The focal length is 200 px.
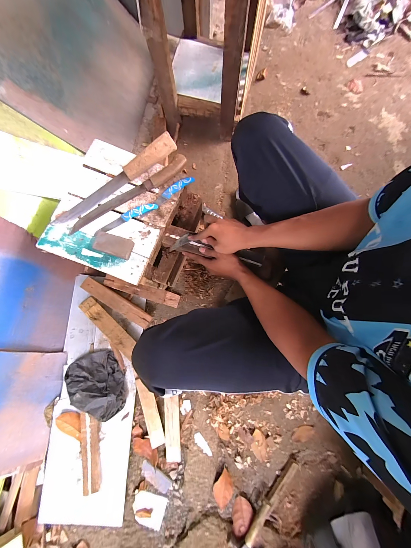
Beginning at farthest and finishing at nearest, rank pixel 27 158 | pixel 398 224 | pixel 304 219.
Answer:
pixel 27 158 → pixel 304 219 → pixel 398 224

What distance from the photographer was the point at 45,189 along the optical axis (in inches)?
28.95

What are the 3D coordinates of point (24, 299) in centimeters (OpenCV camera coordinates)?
(-62.7, 9.0, 70.2)

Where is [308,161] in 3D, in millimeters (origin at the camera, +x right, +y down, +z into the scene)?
(219, -240, 431)

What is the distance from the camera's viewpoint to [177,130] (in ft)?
3.260

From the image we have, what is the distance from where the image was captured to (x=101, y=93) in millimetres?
869

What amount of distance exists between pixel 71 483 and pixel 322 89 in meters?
2.139

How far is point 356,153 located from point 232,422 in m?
1.379

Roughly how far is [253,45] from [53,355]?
1.336m

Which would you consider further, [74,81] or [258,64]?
[258,64]

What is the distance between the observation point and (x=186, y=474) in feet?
2.464

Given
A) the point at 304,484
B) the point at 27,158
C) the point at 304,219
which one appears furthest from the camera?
the point at 304,484

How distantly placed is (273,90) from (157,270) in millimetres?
1253

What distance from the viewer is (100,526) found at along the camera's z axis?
723 millimetres

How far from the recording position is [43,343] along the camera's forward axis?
0.730m

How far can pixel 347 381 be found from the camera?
22.2cm

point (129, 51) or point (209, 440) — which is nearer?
point (209, 440)

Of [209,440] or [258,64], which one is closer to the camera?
[209,440]

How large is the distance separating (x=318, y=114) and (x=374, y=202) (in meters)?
1.098

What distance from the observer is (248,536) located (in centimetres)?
70.4

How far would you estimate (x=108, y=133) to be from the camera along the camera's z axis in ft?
2.925

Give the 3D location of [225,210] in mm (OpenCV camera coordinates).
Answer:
(90, -288, 923)

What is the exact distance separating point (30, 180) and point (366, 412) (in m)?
1.021
